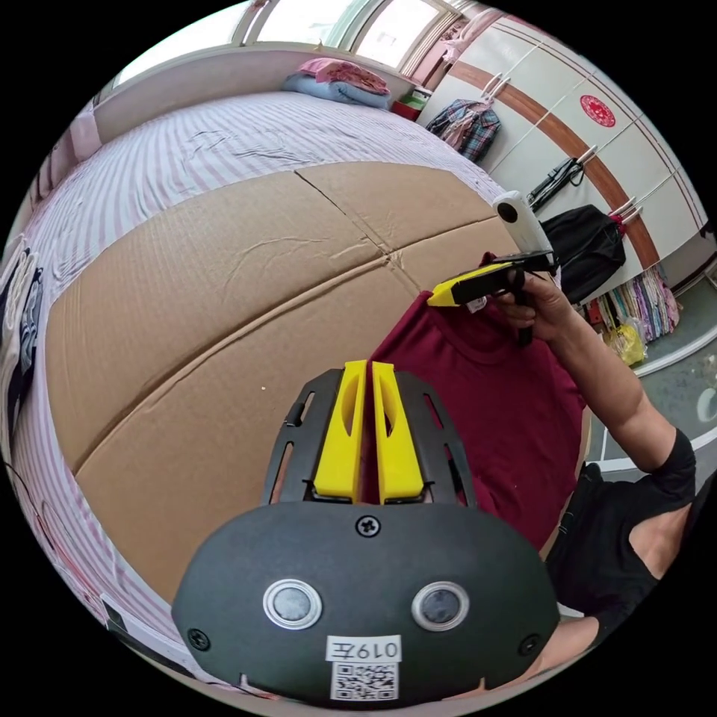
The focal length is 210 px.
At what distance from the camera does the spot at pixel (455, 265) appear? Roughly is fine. I'd estimate 38 centimetres.
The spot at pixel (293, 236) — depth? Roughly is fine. Its depth is about 26 centimetres.
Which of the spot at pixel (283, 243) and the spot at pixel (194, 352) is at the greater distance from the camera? The more distant is the spot at pixel (283, 243).
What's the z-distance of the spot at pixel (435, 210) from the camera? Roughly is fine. Its depth is about 43 centimetres.
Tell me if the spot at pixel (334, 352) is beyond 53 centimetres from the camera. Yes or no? no
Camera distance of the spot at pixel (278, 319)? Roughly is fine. I'd estimate 23 centimetres.
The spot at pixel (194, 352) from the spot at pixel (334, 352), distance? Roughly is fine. Looks like 16 centimetres.
